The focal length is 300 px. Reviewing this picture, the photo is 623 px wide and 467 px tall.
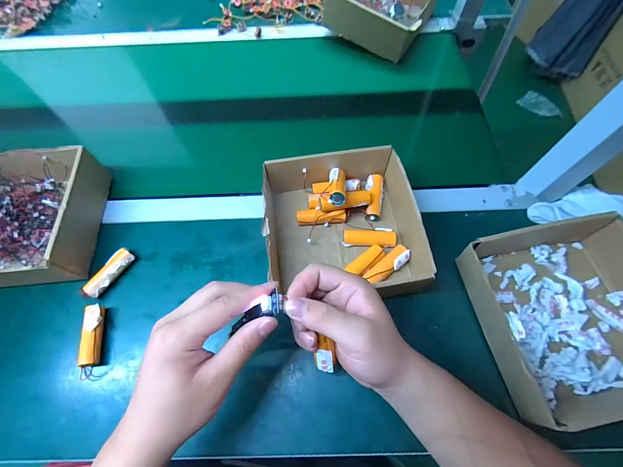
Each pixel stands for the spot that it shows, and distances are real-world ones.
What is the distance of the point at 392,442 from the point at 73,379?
0.384 meters

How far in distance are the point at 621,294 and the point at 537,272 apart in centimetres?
9.1

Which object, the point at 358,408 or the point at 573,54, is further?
the point at 573,54

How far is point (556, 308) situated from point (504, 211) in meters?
0.147

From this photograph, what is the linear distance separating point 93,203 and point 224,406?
1.144 feet

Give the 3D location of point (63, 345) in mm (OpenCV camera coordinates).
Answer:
(-318, 143, 387)

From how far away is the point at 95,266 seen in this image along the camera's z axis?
42.7 cm

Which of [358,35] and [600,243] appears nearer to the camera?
[600,243]

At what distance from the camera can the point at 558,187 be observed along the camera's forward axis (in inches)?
16.29

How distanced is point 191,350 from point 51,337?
30.5 cm

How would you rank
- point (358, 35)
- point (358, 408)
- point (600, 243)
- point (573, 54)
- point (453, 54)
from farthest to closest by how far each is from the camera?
1. point (573, 54)
2. point (453, 54)
3. point (358, 35)
4. point (600, 243)
5. point (358, 408)

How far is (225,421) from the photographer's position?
341 mm

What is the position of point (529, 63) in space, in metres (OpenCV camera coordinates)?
(1.199, -0.934, 1.657)

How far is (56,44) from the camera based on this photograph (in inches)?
27.50

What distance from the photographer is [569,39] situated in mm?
1525

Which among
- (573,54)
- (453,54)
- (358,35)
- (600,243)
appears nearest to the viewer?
(600,243)

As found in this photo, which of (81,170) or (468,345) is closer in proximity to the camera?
(468,345)

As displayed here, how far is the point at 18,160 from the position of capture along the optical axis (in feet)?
1.500

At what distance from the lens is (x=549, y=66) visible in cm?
159.8

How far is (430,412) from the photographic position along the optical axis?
26.7cm

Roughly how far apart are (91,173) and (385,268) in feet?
1.474

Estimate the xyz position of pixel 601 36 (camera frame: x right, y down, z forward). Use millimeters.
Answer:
(1399, -950, 1454)

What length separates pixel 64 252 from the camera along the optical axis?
1.265 ft
